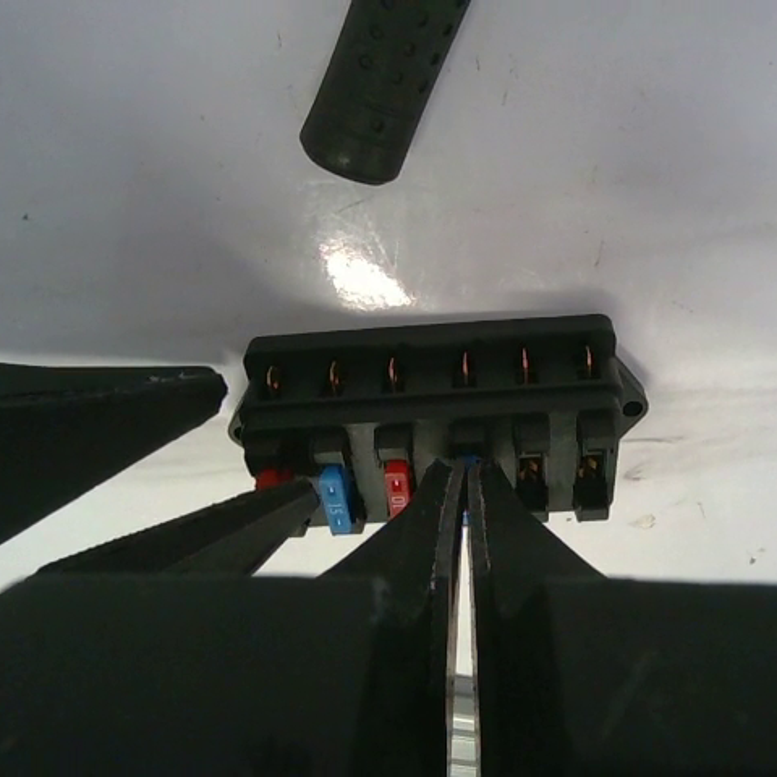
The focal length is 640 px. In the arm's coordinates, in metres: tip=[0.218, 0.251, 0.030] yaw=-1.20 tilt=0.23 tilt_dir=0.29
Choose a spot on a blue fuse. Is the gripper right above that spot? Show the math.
Blue fuse: pixel (335, 484)
Where the gripper would land: (451, 450)
Error right in the image ≈ -0.027 m
Error up in the image ≈ -0.004 m
Image right, in the arm's axes = (cos(yaw), sin(yaw)) = (cos(-1.20), sin(-1.20)) = (0.362, -0.932)
Image up, in the arm's axes = (-sin(yaw), cos(yaw)) = (0.932, 0.362)
Move = error right · image right + error up · image up = -0.027 · (0.362, -0.932) + (-0.004) · (0.932, 0.362) = (-0.014, 0.024) m
Goal = tip + move = (0.218, 0.251) + (-0.014, 0.024) = (0.204, 0.275) m
Length of the move = √((-0.014)² + 0.024²) = 0.028 m
Lined up (within 0.02 m)? 0.028 ≥ 0.02, so no
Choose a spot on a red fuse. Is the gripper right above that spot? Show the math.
Red fuse: pixel (397, 470)
Where the gripper would land: (451, 450)
Error right in the image ≈ -0.013 m
Error up in the image ≈ -0.003 m
Image right, in the arm's axes = (cos(yaw), sin(yaw)) = (cos(-1.20), sin(-1.20)) = (0.362, -0.932)
Image up, in the arm's axes = (-sin(yaw), cos(yaw)) = (0.932, 0.362)
Move = error right · image right + error up · image up = -0.013 · (0.362, -0.932) + (-0.003) · (0.932, 0.362) = (-0.008, 0.011) m
Goal = tip + move = (0.218, 0.251) + (-0.008, 0.011) = (0.210, 0.262) m
Length of the move = √((-0.008)² + 0.011²) = 0.014 m
Lined up (within 0.02 m)? 0.014 < 0.02, so yes
